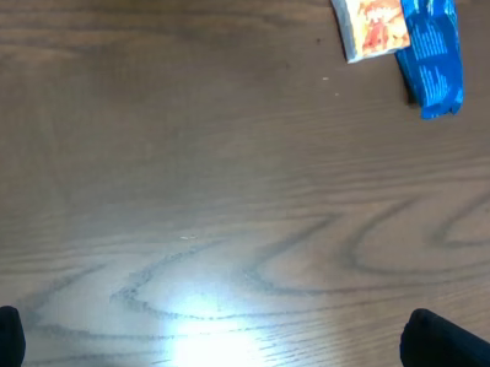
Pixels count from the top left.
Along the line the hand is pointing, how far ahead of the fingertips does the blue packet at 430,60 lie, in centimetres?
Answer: Around 29.8 centimetres forward.
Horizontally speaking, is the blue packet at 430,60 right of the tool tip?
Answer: yes
